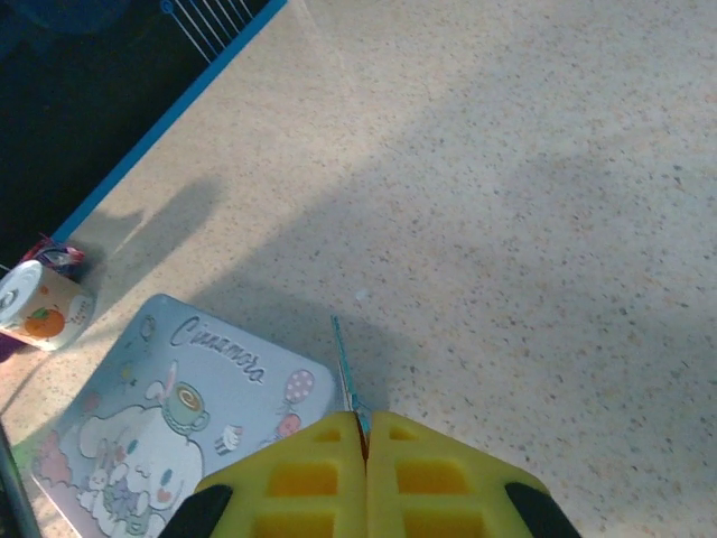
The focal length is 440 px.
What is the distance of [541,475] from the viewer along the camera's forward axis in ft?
0.711

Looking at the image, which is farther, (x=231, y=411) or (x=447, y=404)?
(x=447, y=404)

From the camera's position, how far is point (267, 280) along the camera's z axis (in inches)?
14.69

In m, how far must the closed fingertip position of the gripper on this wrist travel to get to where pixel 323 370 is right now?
0.122

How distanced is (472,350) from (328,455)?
20.7cm

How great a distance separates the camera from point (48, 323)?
42.2cm

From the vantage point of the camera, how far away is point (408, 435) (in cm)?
8.0

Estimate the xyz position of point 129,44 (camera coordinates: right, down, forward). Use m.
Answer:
(-0.330, -0.328, 0.620)

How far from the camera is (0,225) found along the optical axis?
0.583 metres

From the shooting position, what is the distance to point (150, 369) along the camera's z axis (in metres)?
0.263

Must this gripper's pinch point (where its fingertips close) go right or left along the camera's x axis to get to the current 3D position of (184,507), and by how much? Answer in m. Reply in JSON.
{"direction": "left", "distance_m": 0.025}

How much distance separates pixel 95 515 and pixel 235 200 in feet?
1.010

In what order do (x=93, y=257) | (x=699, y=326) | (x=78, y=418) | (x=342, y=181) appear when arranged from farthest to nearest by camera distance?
(x=93, y=257) → (x=342, y=181) → (x=78, y=418) → (x=699, y=326)

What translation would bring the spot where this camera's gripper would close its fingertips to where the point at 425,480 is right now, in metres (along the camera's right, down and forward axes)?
(0.009, 0.000, -0.020)

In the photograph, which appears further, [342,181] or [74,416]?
[342,181]

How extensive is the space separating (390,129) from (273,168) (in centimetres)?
13.0

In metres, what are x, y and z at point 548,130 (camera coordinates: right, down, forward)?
(0.142, -0.108, 0.329)

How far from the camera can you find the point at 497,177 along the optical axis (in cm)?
32.6

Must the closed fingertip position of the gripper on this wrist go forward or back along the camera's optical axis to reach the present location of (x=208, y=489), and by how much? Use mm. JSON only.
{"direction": "back", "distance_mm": 30}

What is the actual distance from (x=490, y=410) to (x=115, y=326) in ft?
1.200

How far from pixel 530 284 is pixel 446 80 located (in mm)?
238

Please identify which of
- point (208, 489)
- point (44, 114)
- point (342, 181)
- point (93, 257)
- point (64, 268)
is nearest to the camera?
point (208, 489)

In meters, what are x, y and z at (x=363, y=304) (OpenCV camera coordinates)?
(0.002, 0.022, 0.318)

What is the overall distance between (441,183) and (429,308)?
11.1 centimetres

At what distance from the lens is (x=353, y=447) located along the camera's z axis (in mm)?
74

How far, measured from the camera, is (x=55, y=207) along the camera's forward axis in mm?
622

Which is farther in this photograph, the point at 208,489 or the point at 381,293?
the point at 381,293
